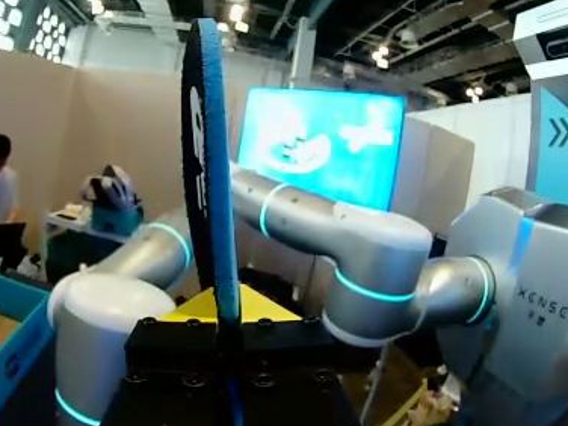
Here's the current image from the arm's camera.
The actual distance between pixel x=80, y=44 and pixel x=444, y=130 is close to 7757 millimeters.
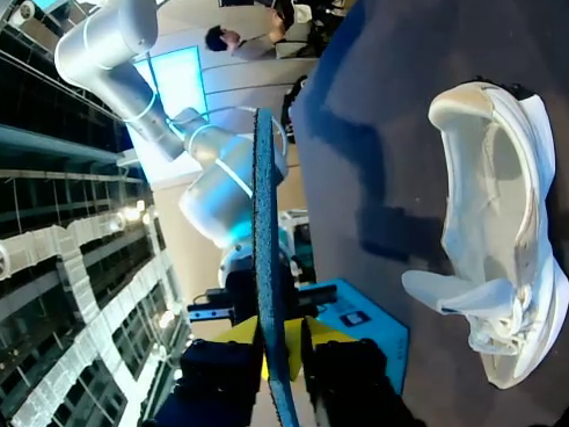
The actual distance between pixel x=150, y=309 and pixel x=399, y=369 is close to 7019 millimeters.
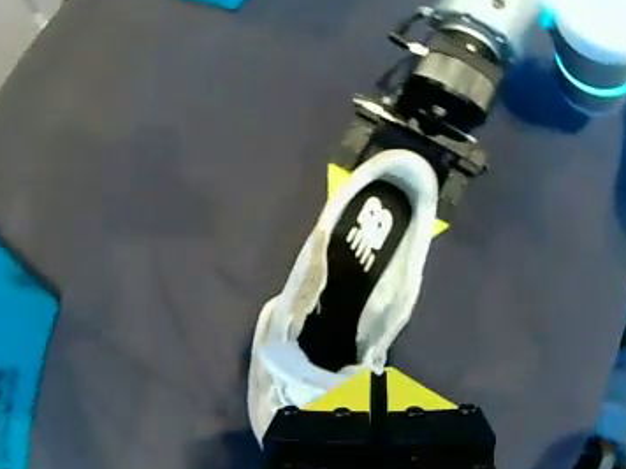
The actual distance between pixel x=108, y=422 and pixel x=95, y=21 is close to 530 millimeters.
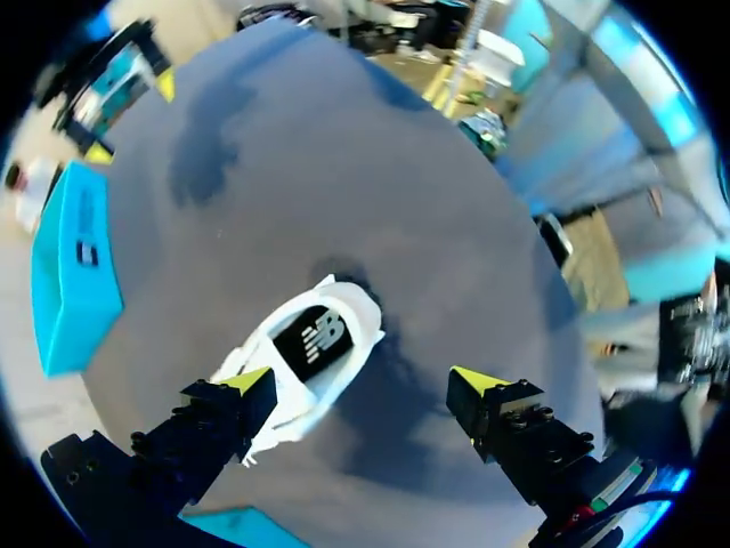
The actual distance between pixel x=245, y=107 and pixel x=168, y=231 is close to 252 millimeters.
